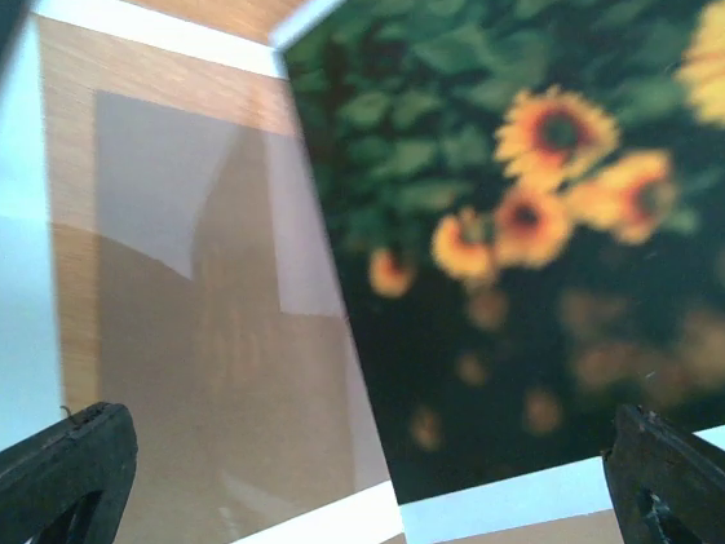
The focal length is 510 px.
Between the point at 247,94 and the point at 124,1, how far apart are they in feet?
0.263

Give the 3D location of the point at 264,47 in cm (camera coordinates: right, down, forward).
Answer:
(-6.5, -14.9, 32.9)

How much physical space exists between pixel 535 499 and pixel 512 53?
17.9 centimetres

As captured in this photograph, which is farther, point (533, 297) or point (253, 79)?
point (253, 79)

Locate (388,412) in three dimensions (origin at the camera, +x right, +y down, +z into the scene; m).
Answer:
(0.012, 0.064, 0.233)

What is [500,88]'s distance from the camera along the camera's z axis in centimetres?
21.5

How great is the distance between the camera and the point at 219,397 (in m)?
0.227

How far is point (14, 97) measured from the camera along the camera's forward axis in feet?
0.717

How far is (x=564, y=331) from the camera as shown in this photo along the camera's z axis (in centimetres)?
18.9

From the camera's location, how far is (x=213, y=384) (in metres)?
0.228

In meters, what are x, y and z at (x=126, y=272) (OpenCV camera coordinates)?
(-0.104, 0.000, 0.221)

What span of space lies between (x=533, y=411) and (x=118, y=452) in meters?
0.149

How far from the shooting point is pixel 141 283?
0.224 metres

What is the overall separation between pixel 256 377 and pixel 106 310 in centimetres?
7.2

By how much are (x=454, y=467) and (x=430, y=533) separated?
2.9 centimetres

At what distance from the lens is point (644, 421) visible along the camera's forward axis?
8.3 cm

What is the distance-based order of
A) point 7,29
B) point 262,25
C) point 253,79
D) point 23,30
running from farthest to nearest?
point 262,25
point 253,79
point 23,30
point 7,29

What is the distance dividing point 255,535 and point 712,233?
209mm

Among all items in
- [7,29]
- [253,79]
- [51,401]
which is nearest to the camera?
[51,401]

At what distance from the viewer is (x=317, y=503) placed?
23.7 centimetres

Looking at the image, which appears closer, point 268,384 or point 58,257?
point 58,257

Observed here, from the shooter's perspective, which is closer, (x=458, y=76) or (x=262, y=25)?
(x=458, y=76)

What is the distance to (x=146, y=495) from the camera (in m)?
0.196
